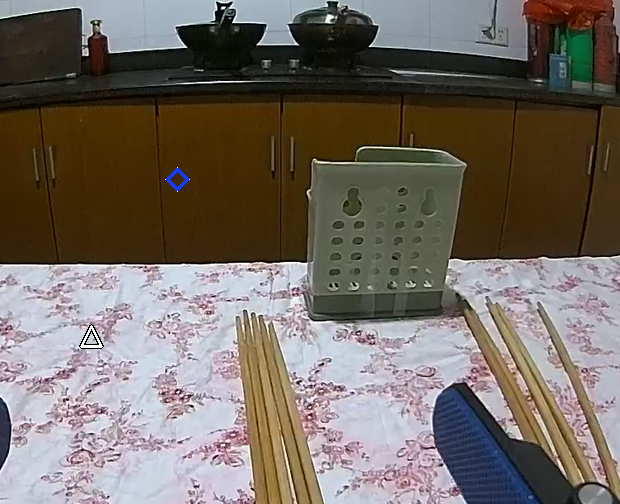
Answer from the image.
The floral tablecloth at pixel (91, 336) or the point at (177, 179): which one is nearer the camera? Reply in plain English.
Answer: From the camera's viewpoint, the closer of the floral tablecloth at pixel (91, 336) and the point at (177, 179) is the floral tablecloth at pixel (91, 336).
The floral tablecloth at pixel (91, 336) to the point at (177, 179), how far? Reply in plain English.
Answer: The straight-line distance between the floral tablecloth at pixel (91, 336) and the point at (177, 179) is 1.20 metres.
